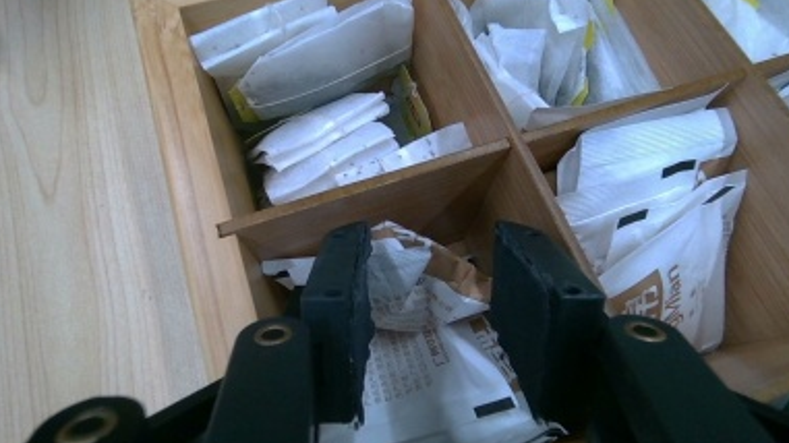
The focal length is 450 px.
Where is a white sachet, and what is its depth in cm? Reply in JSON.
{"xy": [322, 127], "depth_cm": 13.2}
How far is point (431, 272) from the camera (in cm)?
12.1
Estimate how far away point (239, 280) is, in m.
0.09
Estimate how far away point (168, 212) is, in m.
0.18
